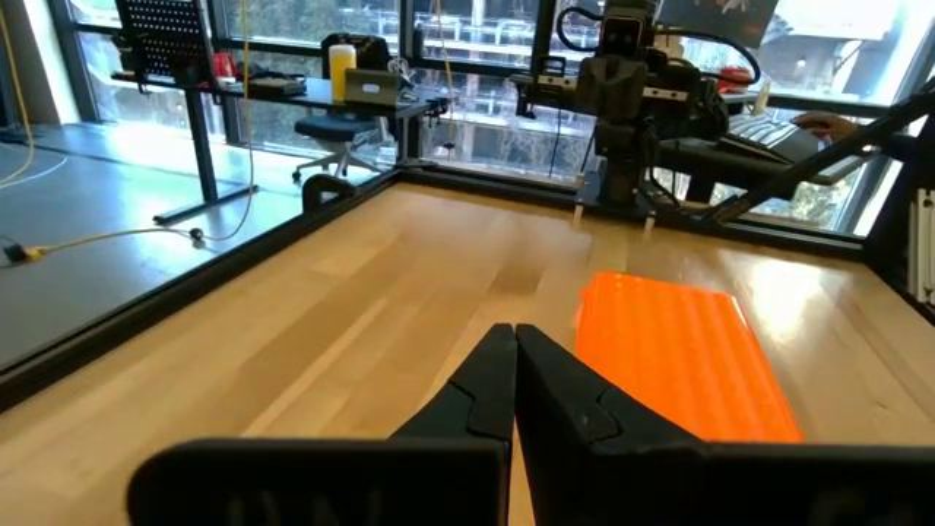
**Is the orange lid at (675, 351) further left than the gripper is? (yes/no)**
no

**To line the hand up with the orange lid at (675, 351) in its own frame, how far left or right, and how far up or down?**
Go 12.6 centimetres right and 10.6 centimetres down.

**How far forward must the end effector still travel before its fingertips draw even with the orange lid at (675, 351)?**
The orange lid at (675, 351): 18.4 centimetres.

